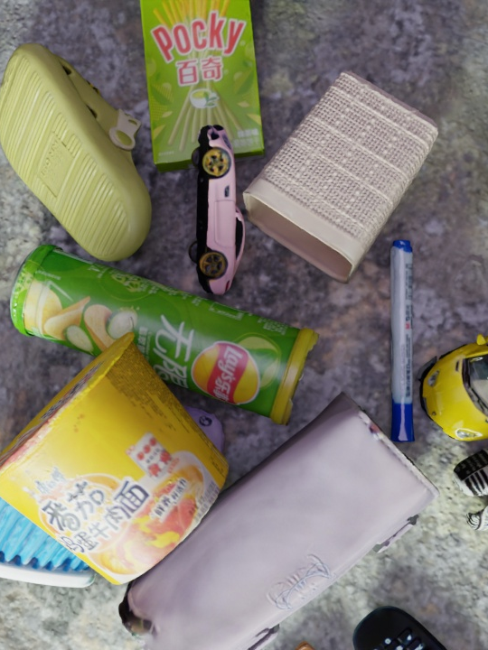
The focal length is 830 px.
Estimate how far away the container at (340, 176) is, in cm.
58.2
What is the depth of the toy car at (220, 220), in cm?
60.0
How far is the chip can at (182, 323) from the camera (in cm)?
60.4
